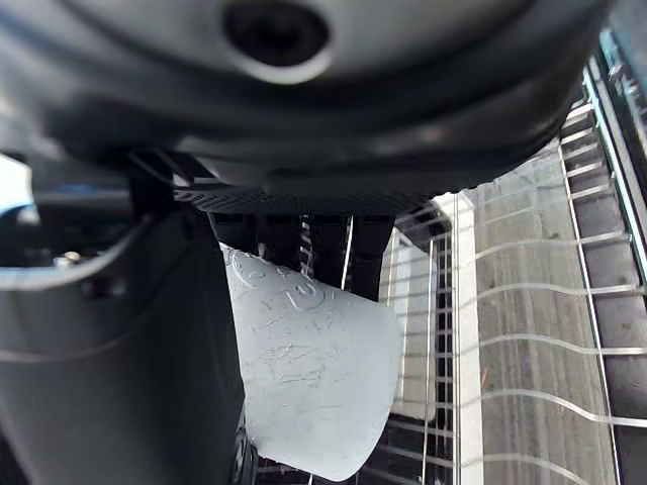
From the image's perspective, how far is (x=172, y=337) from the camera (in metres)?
0.06

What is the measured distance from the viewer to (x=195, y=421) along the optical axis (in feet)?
0.23

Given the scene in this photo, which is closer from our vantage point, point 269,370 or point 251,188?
point 251,188

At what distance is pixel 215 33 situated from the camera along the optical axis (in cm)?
4.2

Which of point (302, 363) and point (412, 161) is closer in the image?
point (412, 161)

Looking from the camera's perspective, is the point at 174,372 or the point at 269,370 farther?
the point at 269,370

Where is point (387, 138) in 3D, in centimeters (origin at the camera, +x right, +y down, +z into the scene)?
(1.2, -2.1, 5.6)

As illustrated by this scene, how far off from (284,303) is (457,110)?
77 mm

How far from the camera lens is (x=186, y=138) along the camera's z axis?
0.175 ft

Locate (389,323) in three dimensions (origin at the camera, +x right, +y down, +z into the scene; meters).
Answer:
(0.025, 0.027, 0.114)

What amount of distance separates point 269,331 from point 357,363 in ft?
0.11

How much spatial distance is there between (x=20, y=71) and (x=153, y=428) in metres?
0.07

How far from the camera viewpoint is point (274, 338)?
0.10m

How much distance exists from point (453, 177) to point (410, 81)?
0.085ft

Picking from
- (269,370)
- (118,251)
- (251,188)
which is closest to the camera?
(118,251)

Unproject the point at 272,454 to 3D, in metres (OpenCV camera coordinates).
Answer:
(-0.016, 0.064, 0.097)

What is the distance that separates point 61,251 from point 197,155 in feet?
0.09

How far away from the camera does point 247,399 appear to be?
96 millimetres

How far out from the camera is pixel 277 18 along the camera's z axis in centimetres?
4.1

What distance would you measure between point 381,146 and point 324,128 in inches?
0.45

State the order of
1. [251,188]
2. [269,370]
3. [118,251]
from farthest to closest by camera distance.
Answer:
1. [269,370]
2. [251,188]
3. [118,251]

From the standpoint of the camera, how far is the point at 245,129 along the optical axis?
2.09 inches

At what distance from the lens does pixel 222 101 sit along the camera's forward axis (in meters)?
0.05
